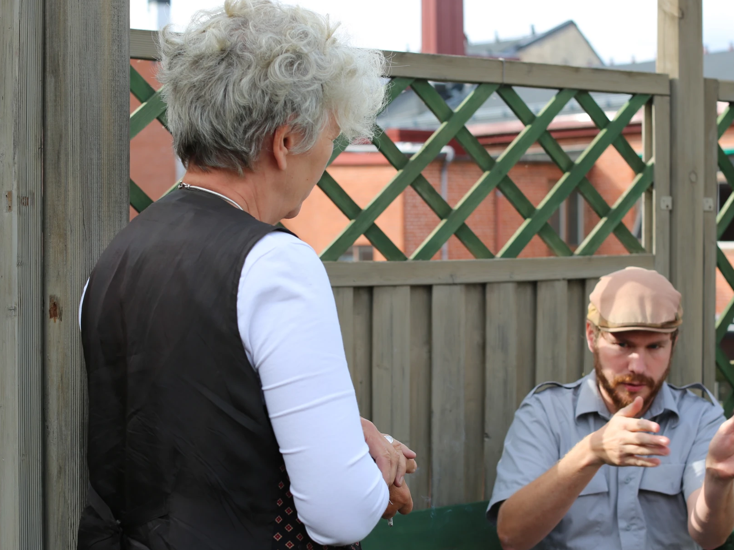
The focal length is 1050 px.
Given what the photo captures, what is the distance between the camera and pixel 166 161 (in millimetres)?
19124

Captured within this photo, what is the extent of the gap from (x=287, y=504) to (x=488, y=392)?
1563 millimetres

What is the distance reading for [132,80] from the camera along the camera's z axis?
92.7 inches

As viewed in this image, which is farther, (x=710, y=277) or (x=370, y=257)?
(x=370, y=257)

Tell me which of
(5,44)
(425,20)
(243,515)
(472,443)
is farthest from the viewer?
(425,20)

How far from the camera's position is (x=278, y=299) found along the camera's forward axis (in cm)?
120

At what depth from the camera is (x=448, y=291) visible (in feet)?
8.90

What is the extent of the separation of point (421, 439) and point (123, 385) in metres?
1.44

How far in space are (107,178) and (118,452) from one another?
43cm

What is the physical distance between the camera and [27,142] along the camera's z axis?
5.12ft

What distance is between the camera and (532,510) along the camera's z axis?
2.22 metres

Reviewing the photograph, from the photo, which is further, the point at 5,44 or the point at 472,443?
the point at 472,443

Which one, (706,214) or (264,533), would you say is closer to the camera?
(264,533)

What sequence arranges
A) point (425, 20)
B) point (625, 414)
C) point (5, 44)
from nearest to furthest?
1. point (5, 44)
2. point (625, 414)
3. point (425, 20)

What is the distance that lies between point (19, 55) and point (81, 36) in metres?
0.09

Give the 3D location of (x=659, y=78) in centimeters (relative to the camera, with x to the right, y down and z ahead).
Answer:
(88, -59, 313)

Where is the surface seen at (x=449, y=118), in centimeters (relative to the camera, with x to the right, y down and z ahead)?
(22, -41, 274)

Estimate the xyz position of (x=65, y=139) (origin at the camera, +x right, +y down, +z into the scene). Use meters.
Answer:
(-0.44, -0.20, 1.56)

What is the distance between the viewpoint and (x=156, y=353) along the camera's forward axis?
1.26 meters

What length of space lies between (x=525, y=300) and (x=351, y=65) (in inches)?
63.7

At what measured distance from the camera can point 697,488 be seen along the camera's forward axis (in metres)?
2.36

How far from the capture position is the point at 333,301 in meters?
1.23

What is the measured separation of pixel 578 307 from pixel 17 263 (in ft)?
5.97
